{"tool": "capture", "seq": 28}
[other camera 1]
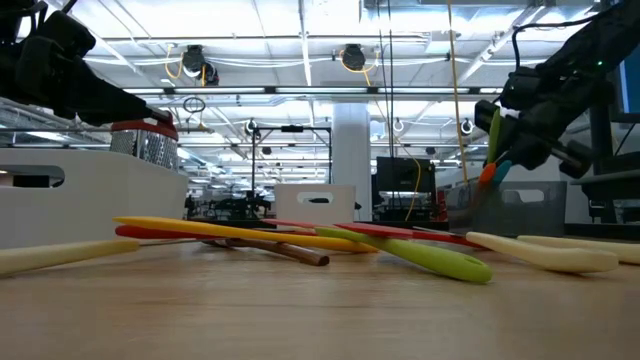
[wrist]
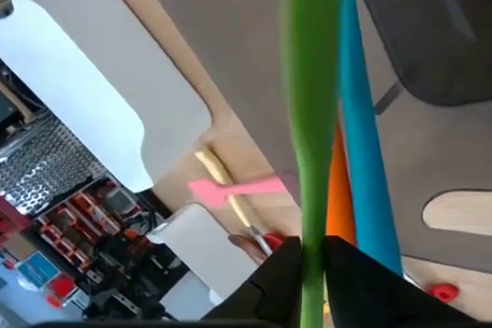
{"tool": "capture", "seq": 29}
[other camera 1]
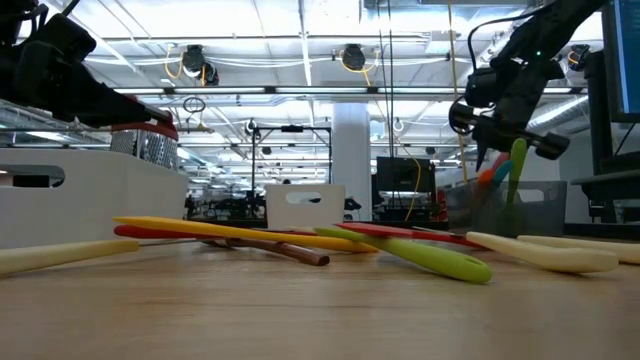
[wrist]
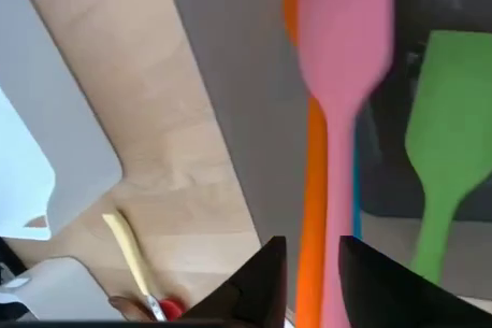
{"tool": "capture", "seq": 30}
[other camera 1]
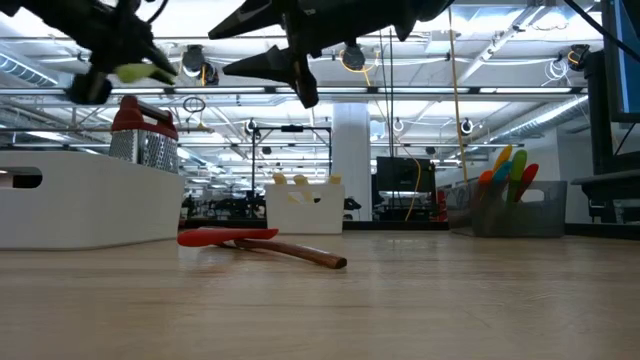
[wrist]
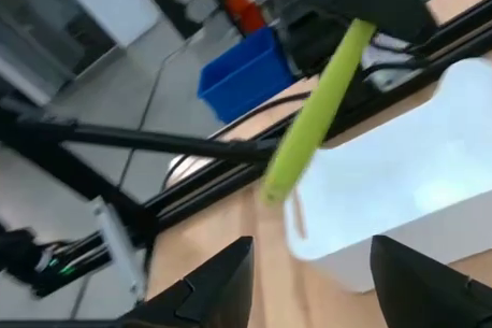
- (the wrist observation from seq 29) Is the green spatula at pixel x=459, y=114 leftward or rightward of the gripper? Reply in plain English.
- Relative to the end effector, the green spatula at pixel x=459, y=114 falls on the right.
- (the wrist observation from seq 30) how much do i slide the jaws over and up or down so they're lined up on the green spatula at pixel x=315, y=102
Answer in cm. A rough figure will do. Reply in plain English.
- In the wrist camera view, aligning the jaws with the green spatula at pixel x=315, y=102 takes a move of 1 cm to the right and 4 cm up.
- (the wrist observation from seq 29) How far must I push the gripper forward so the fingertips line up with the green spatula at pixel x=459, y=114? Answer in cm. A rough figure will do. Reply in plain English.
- Measured along the approach axis, the fingertips are short of the green spatula at pixel x=459, y=114 by 4 cm.
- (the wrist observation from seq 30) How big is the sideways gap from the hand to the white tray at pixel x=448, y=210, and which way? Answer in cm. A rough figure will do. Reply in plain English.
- Measured left/right from the fingertips, the white tray at pixel x=448, y=210 sits 10 cm to the right.
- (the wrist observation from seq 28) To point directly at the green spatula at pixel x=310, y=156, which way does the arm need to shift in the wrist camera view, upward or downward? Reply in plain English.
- For pointing at the green spatula at pixel x=310, y=156, the required shift in the wrist image is up.
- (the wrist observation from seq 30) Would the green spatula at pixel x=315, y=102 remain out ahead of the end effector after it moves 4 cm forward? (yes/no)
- Yes
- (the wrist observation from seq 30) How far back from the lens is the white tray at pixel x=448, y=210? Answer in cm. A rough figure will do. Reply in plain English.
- The white tray at pixel x=448, y=210 appears at a camera distance of 22 cm.
